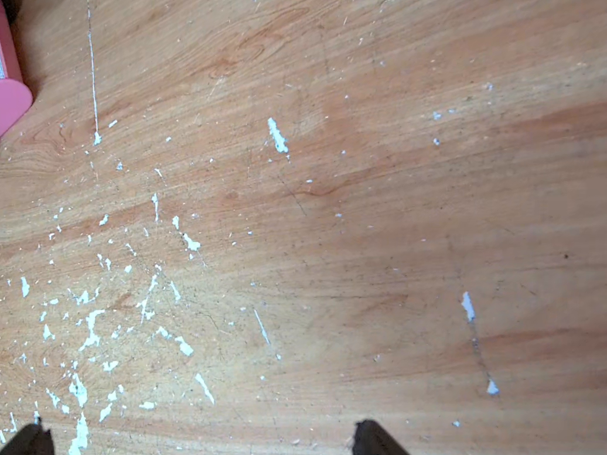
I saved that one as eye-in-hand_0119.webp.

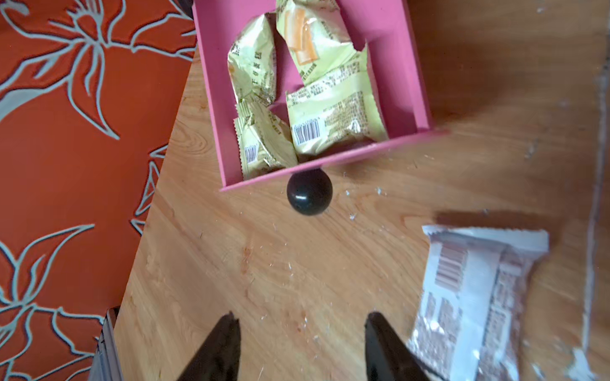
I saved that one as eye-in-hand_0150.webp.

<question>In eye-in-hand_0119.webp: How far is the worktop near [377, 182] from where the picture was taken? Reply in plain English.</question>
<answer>Its depth is about 23.9 centimeters.</answer>
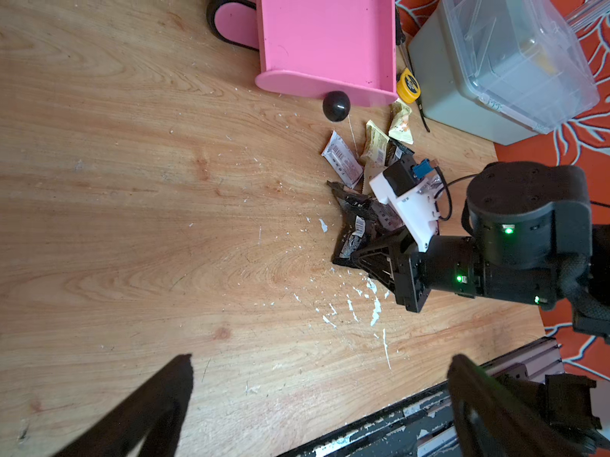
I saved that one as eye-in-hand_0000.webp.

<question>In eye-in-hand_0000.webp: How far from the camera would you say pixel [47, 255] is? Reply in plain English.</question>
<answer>Roughly 21.4 centimeters from the viewpoint.</answer>
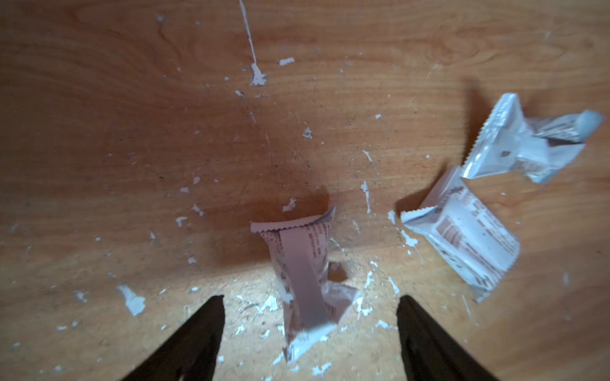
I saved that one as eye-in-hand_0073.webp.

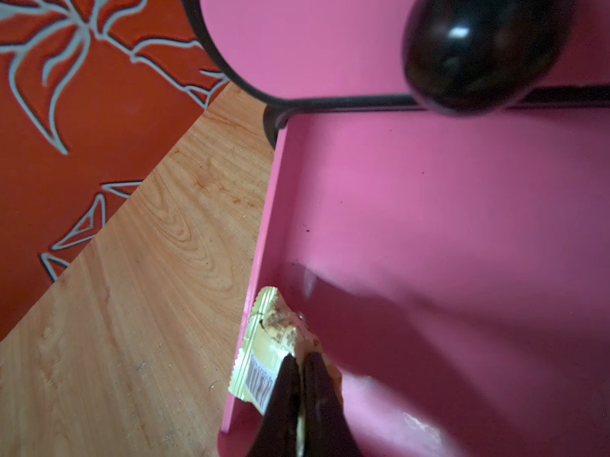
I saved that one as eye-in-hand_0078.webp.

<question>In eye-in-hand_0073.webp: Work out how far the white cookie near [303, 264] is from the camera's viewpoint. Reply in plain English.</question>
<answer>11.1 centimeters.</answer>
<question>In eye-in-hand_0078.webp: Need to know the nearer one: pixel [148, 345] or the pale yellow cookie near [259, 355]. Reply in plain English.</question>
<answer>That would be the pale yellow cookie near [259, 355].</answer>
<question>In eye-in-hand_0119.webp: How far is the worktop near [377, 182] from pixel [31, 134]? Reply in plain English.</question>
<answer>Somewhere around 33.5 centimeters.</answer>
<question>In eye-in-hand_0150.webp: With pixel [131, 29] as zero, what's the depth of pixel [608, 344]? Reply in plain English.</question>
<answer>I'd say -37.2 centimeters.</answer>
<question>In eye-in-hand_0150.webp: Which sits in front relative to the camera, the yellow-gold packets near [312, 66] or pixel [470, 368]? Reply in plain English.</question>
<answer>Pixel [470, 368], I think.</answer>
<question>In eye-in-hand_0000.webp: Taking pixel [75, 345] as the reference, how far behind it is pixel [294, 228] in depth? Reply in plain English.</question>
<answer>Depth difference is 11.7 centimeters.</answer>
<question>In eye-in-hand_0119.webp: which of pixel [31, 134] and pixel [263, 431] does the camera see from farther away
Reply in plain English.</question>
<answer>Pixel [31, 134] is the farther one.</answer>
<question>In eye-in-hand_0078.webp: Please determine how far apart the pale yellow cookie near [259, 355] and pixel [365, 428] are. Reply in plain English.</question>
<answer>Around 6.6 centimeters.</answer>
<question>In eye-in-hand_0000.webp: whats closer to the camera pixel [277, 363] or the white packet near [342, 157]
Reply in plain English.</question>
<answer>It looks like pixel [277, 363] is nearer.</answer>
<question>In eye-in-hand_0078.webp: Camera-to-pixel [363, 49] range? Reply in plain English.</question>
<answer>It's 8.2 centimeters away.</answer>
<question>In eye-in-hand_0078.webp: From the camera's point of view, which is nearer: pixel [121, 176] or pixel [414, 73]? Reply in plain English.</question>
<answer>Pixel [414, 73], it seems.</answer>
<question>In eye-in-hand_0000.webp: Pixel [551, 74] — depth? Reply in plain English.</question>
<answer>Looks like 43.9 centimeters.</answer>
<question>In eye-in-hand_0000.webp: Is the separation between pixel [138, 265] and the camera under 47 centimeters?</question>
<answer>Yes</answer>
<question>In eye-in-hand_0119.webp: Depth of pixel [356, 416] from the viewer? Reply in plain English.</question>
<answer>It's 21.3 centimeters away.</answer>
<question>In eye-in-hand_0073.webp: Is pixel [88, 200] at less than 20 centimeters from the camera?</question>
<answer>Yes</answer>
